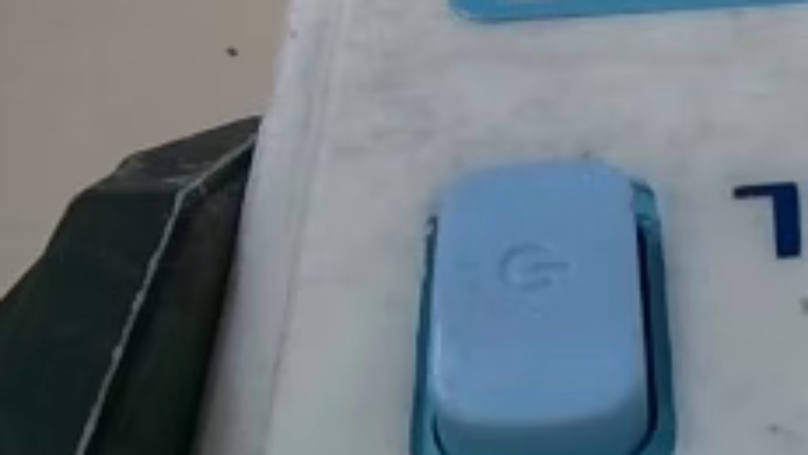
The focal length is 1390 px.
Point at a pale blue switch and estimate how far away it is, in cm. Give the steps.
Location: (533, 362)
Edges: (428, 320), (645, 320)
Size in the image = 645 - 428 = 217 px
Real size ≈ 1.1 cm
Distance = focal length · real size / size in the image = 1390 · 1.1 / 217 = 7.0 cm
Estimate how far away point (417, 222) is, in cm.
7.6
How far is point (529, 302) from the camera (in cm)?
6.8
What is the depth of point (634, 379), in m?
0.065
